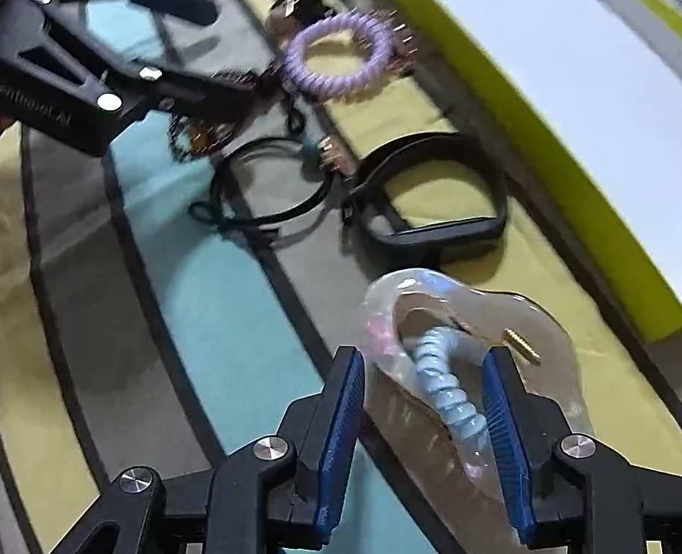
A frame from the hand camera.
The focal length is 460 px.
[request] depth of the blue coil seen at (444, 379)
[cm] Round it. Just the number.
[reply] 12
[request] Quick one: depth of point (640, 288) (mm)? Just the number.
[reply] 141
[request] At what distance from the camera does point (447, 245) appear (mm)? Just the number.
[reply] 156
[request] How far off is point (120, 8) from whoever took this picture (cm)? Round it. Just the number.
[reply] 25
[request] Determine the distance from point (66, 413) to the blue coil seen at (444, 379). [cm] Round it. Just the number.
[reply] 15
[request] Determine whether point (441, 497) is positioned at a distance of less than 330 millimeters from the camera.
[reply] yes
